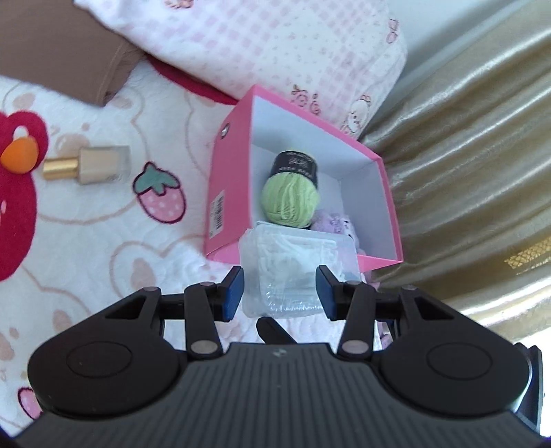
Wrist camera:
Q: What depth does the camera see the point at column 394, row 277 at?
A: about 28.5 in
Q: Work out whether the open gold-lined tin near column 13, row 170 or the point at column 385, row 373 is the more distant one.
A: no open gold-lined tin visible
